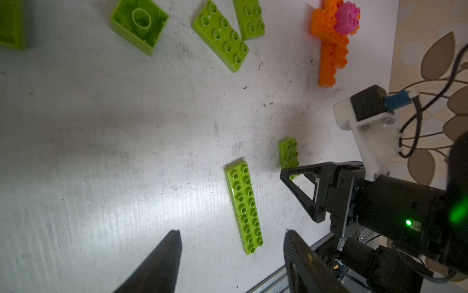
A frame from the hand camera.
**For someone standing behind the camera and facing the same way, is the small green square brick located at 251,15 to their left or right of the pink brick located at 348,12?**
left

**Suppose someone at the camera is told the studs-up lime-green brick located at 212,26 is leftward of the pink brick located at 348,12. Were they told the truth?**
yes

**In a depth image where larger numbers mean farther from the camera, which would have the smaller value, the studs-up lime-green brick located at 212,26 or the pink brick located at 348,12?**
the studs-up lime-green brick

